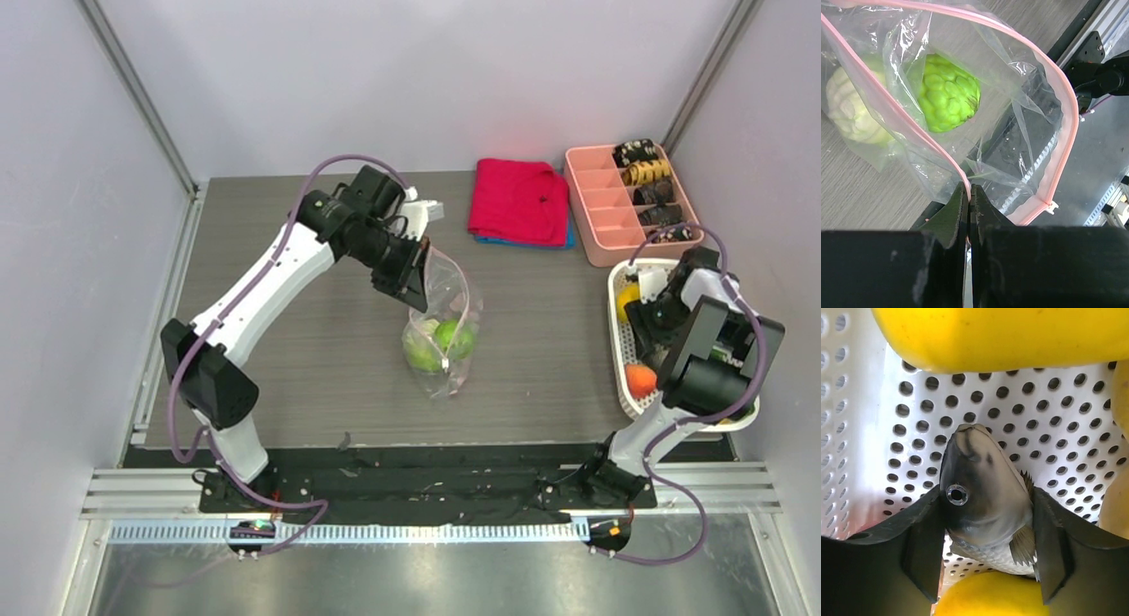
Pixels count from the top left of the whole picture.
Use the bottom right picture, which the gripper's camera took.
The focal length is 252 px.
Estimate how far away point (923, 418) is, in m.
0.126
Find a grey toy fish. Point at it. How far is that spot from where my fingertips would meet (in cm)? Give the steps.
Where the fingertips would meet: pixel (990, 492), depth ≈ 14.9 cm
Grey toy fish: pixel (981, 494), depth ≈ 11.4 cm
Ahead = object depth - fingertip depth = 11.4 - 14.9 = -3.5 cm
Right of the fingertips ≈ -0.3 cm
Down from the fingertips ≈ -0.3 cm
Total distance = √(ahead² + right² + down²) = √((-3.5)² + (-0.3)² + (-0.3)²) = 3.5 cm
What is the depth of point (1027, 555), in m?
0.128
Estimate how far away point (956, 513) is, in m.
0.119
